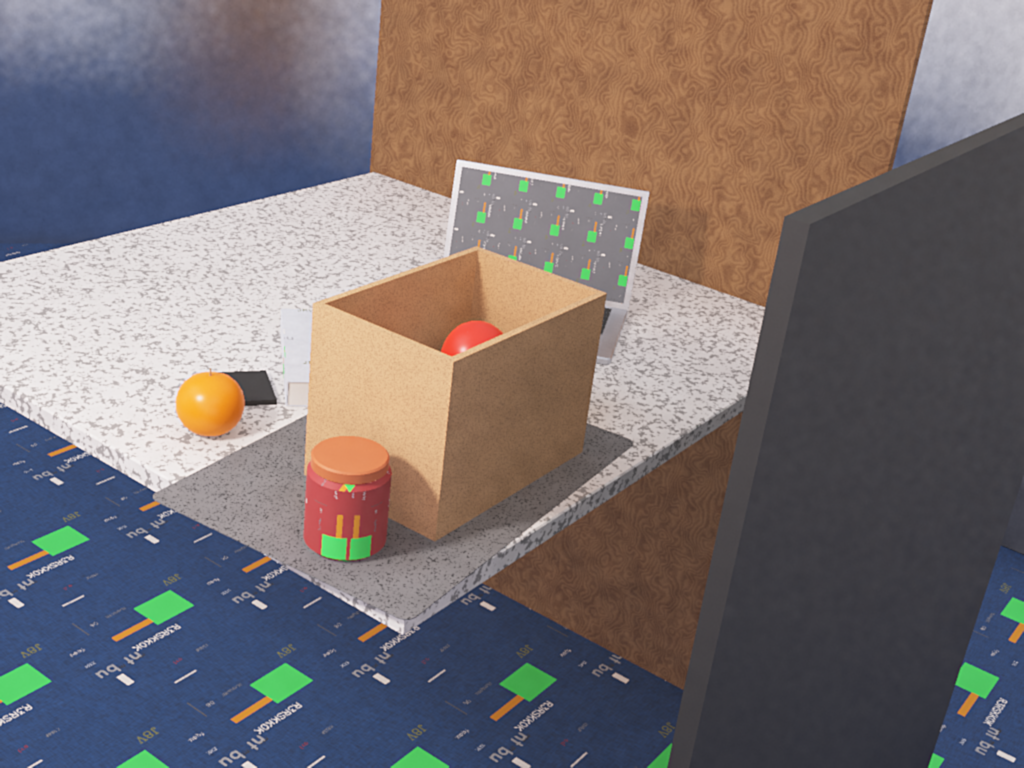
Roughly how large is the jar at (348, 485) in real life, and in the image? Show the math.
Real size: about 13.3 cm
Edge pixels: (344, 560), (351, 436)
Size in the image = sqrt((351 - 344)^2 + (560 - 436)^2) = 124 px
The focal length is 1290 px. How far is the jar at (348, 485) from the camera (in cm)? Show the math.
Depth = focal length * real size / size in the image = 1290 * 13.3 / 124 = 138.4 cm
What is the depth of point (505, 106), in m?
2.405
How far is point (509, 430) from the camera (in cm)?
148.0
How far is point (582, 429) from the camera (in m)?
1.633
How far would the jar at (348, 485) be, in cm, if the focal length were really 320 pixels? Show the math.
Depth = focal length * real size / size in the image = 320 * 13.3 / 124 = 34.3 cm
